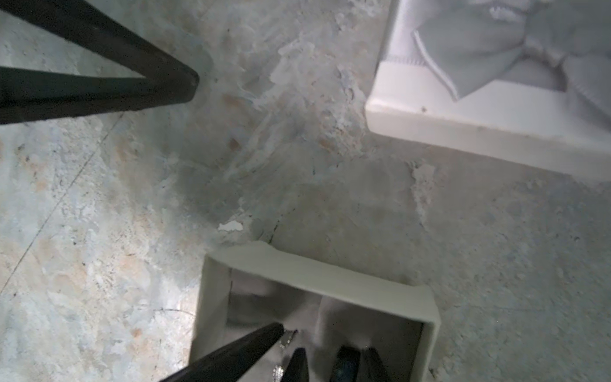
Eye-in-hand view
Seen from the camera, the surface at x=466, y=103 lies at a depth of 74 millimetres.
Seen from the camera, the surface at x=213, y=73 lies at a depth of 136 millimetres.
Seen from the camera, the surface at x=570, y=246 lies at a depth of 100 millimetres.
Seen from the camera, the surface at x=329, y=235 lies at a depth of 122 millimetres.
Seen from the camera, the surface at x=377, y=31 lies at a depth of 118 millimetres.
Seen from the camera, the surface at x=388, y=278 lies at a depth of 116 millimetres.
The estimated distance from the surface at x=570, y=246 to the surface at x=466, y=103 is 73 millimetres.
